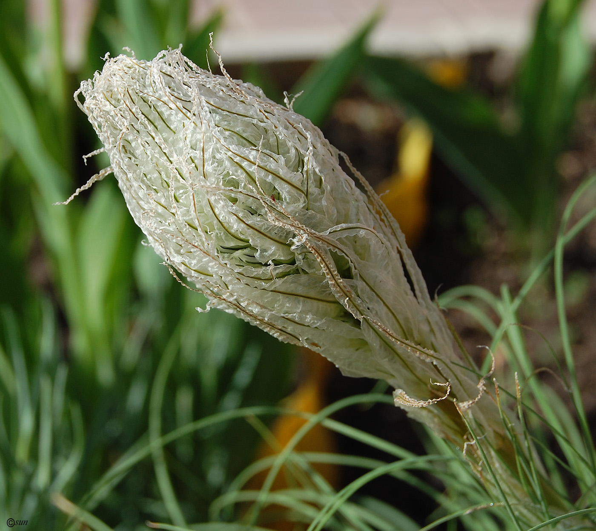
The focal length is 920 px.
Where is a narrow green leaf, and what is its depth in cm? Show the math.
Location: (459, 132)
Edge pixels: (369, 56), (528, 220)
Size in the image = sqrt((528 - 369)^2 + (220 - 56)^2) = 228 px
Real size ≈ 8.6 cm
Depth = focal length * real size / size in the image = 920 * 8.6 / 228 = 34.7 cm
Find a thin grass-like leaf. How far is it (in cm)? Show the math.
Location: (156, 434)
Edge pixels: (172, 335), (177, 525)
Size in the image = sqrt((177 - 172)^2 + (525 - 335)^2) = 190 px
Real size ≈ 4.6 cm
Depth = focal length * real size / size in the image = 920 * 4.6 / 190 = 22.3 cm
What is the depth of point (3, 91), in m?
0.26
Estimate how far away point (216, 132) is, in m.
0.14
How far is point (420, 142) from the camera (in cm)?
45.4
